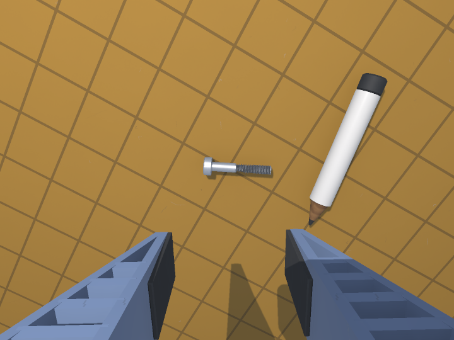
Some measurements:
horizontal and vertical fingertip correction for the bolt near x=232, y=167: right by 3 mm, then up by 7 mm
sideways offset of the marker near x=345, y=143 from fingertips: right by 68 mm
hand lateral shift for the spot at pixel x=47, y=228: left by 126 mm
